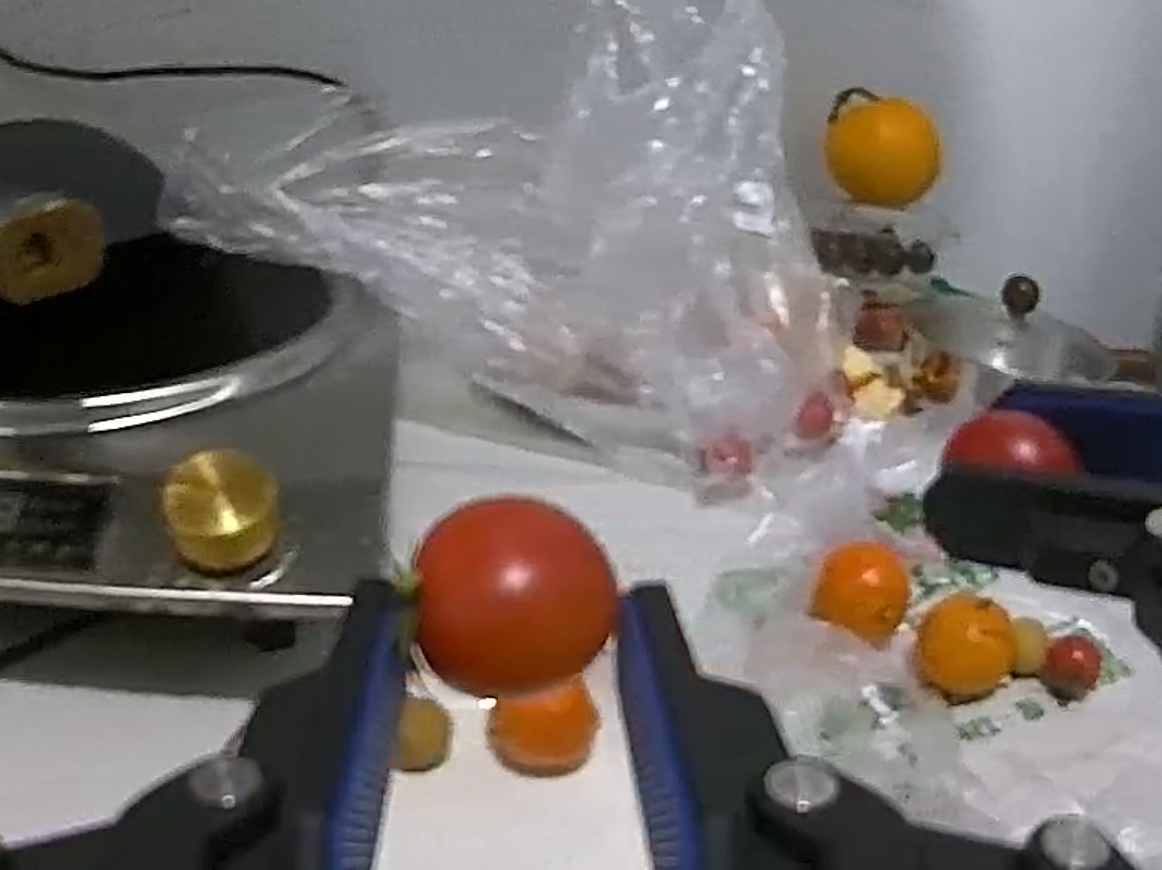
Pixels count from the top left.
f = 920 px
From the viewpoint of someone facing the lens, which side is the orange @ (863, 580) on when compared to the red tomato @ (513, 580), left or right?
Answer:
left
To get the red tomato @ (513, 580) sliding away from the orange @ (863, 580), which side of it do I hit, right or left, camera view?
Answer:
right
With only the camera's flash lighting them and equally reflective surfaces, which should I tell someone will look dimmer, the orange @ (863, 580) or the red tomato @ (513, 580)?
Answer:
the orange
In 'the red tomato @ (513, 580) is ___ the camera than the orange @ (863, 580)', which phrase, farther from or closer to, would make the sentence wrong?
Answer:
farther from
